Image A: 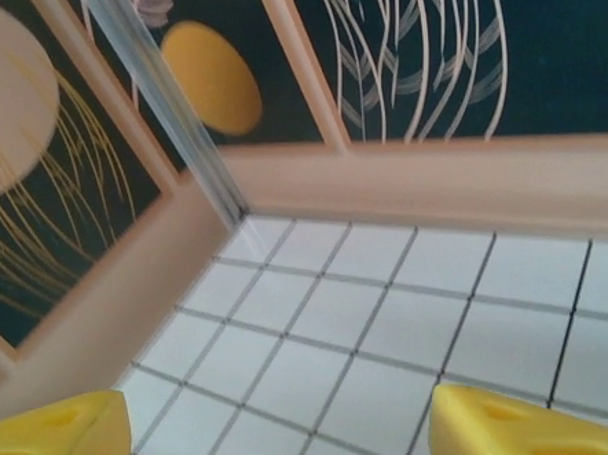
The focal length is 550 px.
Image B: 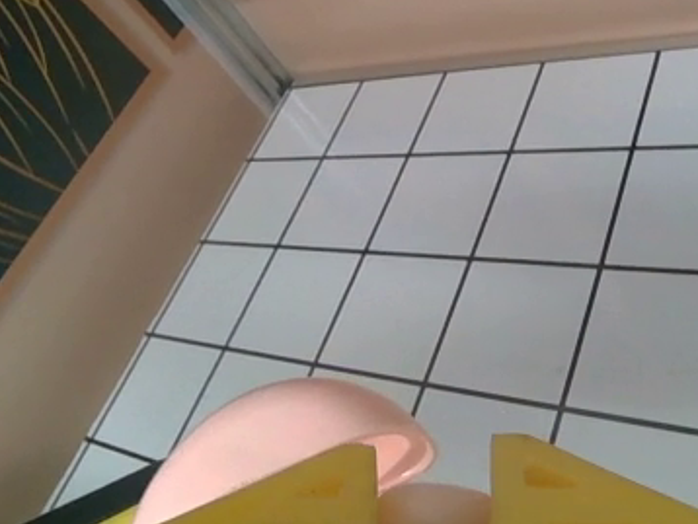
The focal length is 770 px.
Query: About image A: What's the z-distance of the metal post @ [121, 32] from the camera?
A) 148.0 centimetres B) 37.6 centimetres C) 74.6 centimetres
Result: C
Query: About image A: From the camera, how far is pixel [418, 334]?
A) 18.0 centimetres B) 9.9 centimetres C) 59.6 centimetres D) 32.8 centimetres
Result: C
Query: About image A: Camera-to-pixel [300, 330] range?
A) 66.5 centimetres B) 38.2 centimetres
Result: A
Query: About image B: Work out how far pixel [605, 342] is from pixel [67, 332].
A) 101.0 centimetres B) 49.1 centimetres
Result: B
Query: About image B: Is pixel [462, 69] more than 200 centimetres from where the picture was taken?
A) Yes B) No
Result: B
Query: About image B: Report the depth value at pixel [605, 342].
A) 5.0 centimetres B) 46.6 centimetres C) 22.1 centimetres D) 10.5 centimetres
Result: B
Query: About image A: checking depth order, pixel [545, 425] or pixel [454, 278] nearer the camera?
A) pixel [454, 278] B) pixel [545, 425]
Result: B
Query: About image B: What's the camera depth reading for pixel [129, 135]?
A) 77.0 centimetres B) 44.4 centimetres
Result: A
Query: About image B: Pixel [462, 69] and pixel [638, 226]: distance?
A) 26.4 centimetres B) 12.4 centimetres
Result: A
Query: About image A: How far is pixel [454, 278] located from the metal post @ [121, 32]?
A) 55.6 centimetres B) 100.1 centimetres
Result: A
